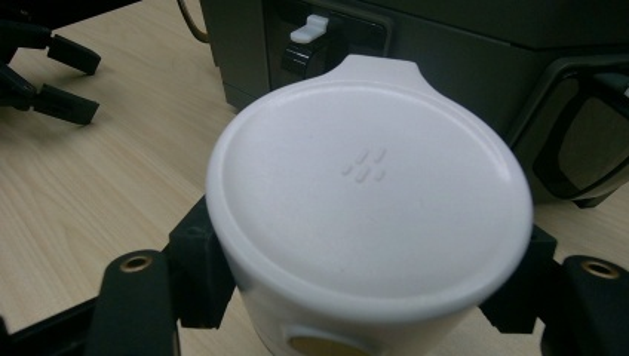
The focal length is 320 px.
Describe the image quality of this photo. Dim and slightly soft or grainy.
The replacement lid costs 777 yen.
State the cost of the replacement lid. The replacement lid costs 777 yen.
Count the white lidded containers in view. There is one white lidded container.
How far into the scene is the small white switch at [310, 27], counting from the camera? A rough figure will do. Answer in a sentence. Looking through the camera, the small white switch at [310, 27] is about 0.16 m away.
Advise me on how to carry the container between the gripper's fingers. Keep it upright with a firm but gentle grip, so that anything inside doesn't spill if the lid comes loose.
